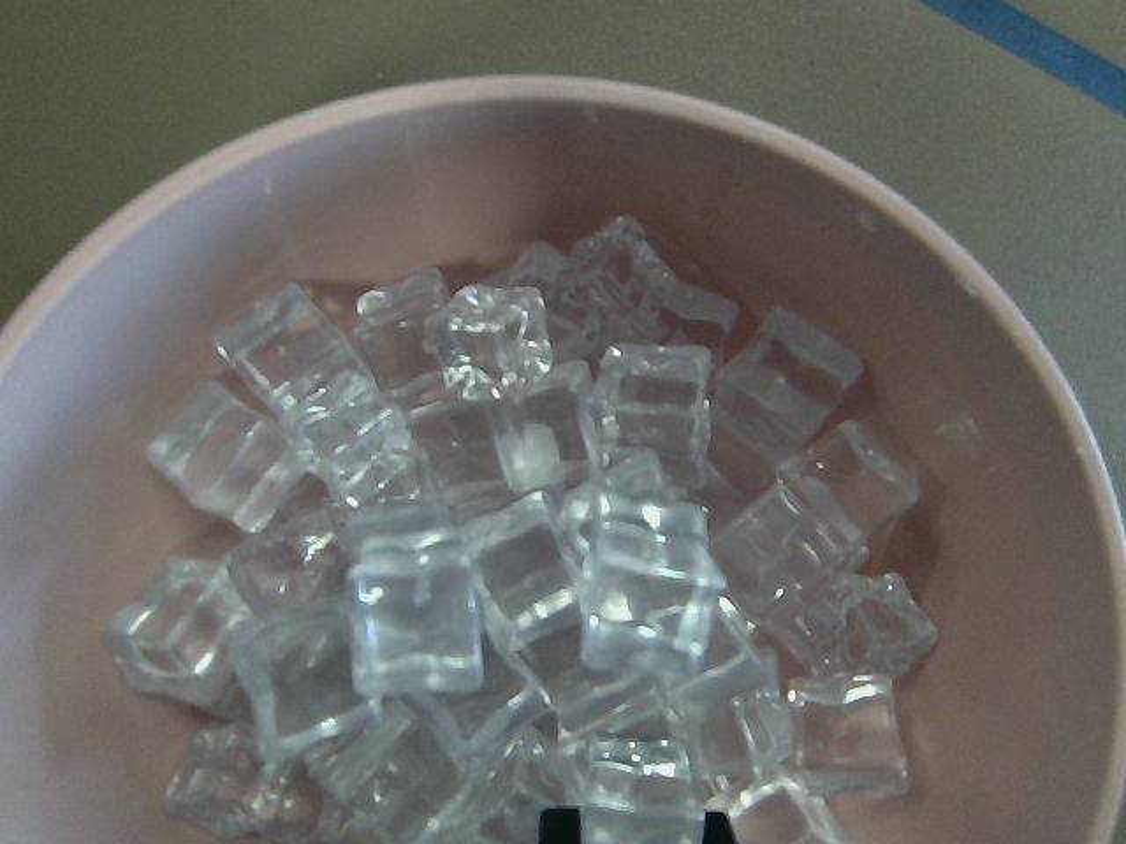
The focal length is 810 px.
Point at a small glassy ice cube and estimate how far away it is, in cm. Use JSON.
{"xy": [169, 637], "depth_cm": 17.2}
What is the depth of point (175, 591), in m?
0.176
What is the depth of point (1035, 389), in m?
0.129
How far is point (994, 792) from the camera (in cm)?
15.8
